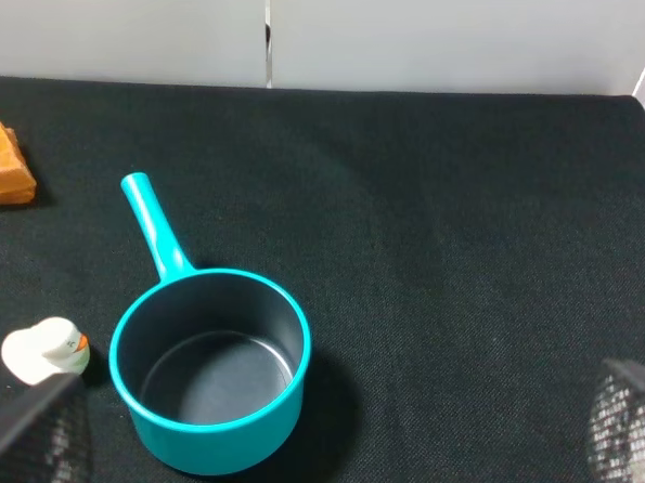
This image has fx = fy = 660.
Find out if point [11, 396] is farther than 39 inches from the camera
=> No
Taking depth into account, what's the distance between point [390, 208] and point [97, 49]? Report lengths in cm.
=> About 33.0 centimetres, straight-line.
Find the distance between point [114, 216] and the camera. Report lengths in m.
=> I'd say 0.523 metres.
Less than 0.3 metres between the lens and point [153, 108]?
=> No
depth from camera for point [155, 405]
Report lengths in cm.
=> Estimated at 40.2 centimetres.
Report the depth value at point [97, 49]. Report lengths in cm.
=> Approximately 64.2 centimetres.
